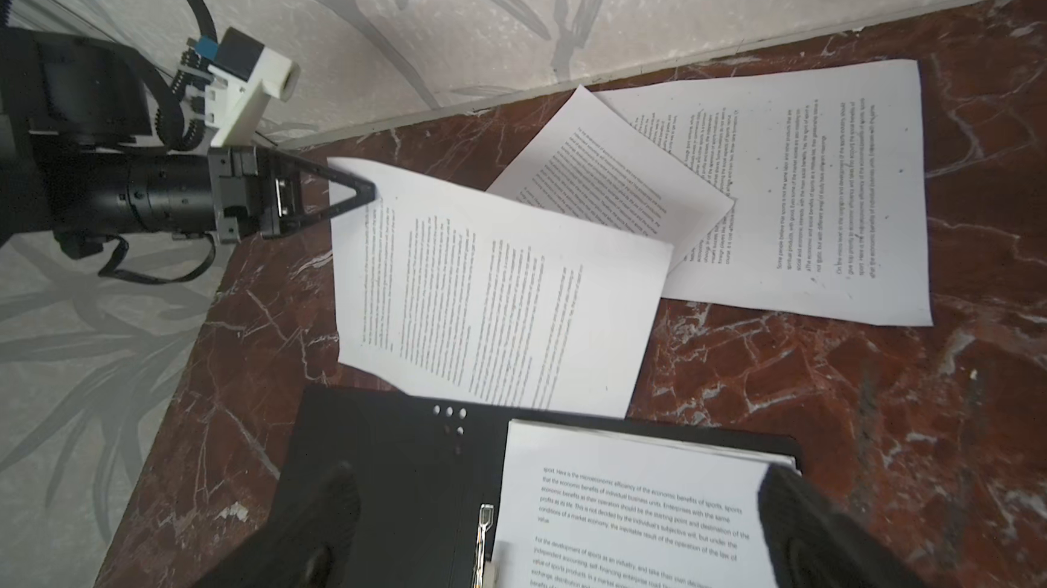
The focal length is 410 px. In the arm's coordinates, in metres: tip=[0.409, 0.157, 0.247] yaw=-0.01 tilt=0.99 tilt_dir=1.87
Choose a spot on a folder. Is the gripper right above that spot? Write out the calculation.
Folder: at (378, 468)
Where the gripper would land: (690, 469)
Error right in the picture ≈ -0.289 m
Error up in the picture ≈ 0.002 m
Picture right, in the arm's axes = (cos(yaw), sin(yaw)) = (cos(-0.01), sin(-0.01)) = (1.000, -0.010)
Picture up, in the arm's axes = (-sin(yaw), cos(yaw)) = (0.010, 1.000)
Move = error right × picture right + error up × picture up = -0.289 × (1.000, -0.010) + 0.002 × (0.010, 1.000) = (-0.289, 0.005) m
New position = tip + move = (0.409, 0.157) + (-0.289, 0.005) = (0.120, 0.162) m
Distance to move = √((-0.289)² + 0.005²) = 0.289 m
Lined up (within 0.02 m)? 0.289 ≥ 0.02, so no
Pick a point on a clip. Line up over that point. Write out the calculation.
Clip: at (483, 517)
Where the gripper would land: (690, 469)
Error right in the picture ≈ -0.165 m
Error up in the picture ≈ -0.032 m
Picture right, in the arm's axes = (cos(yaw), sin(yaw)) = (cos(-0.01), sin(-0.01)) = (1.000, -0.010)
Picture up, in the arm's axes = (-sin(yaw), cos(yaw)) = (0.010, 1.000)
Move = error right × picture right + error up × picture up = -0.165 × (1.000, -0.010) + (-0.032) × (0.010, 1.000) = (-0.165, -0.030) m
New position = tip + move = (0.409, 0.157) + (-0.165, -0.030) = (0.244, 0.127) m
Distance to move = √((-0.165)² + (-0.030)²) = 0.168 m
Lined up before moving (within 0.02 m)? 0.168 ≥ 0.02, so no
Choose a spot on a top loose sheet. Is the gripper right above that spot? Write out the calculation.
Top loose sheet: at (491, 299)
Where the gripper would land: (690, 469)
Error right in the picture ≈ -0.136 m
Error up in the picture ≈ 0.121 m
Picture right, in the arm's axes = (cos(yaw), sin(yaw)) = (cos(-0.01), sin(-0.01)) = (1.000, -0.010)
Picture up, in the arm's axes = (-sin(yaw), cos(yaw)) = (0.010, 1.000)
Move = error right × picture right + error up × picture up = -0.136 × (1.000, -0.010) + 0.121 × (0.010, 1.000) = (-0.135, 0.122) m
New position = tip + move = (0.409, 0.157) + (-0.135, 0.122) = (0.274, 0.279) m
Distance to move = √((-0.135)² + 0.122²) = 0.182 m
Lined up (within 0.02 m)? 0.182 ≥ 0.02, so no
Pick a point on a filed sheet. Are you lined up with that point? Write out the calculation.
Filed sheet: at (636, 517)
Where the gripper would land: (690, 469)
Error right in the picture ≈ -0.041 m
Error up in the picture ≈ -0.028 m
Picture right, in the arm's axes = (cos(yaw), sin(yaw)) = (cos(-0.01), sin(-0.01)) = (1.000, -0.010)
Picture up, in the arm's axes = (-sin(yaw), cos(yaw)) = (0.010, 1.000)
Move = error right × picture right + error up × picture up = -0.041 × (1.000, -0.010) + (-0.028) × (0.010, 1.000) = (-0.041, -0.028) m
New position = tip + move = (0.409, 0.157) + (-0.041, -0.028) = (0.368, 0.129) m
Distance to move = √((-0.041)² + (-0.028)²) = 0.050 m
Lined up (within 0.02 m)? 0.050 ≥ 0.02, so no
